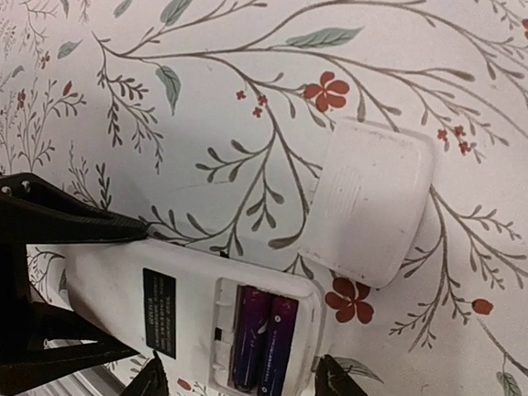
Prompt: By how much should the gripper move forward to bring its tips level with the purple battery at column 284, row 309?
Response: 0.013 meters in the pointing direction.

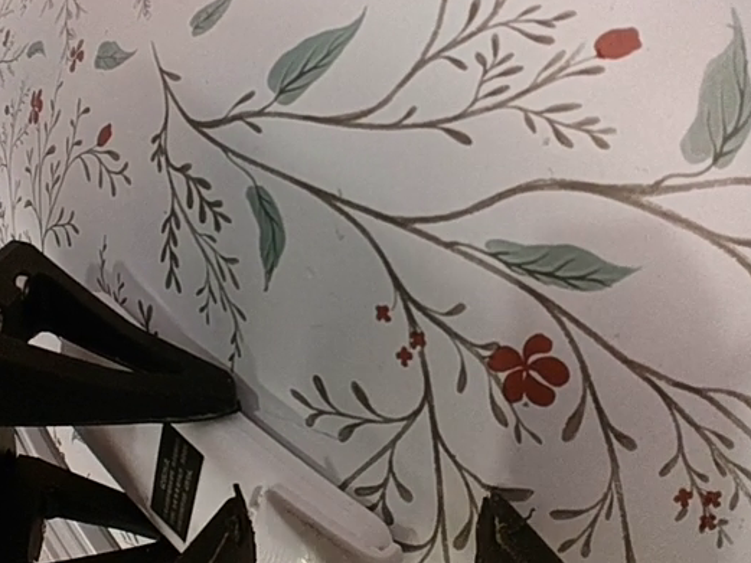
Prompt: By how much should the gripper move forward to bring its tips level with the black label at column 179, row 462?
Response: 0.025 meters in the pointing direction.

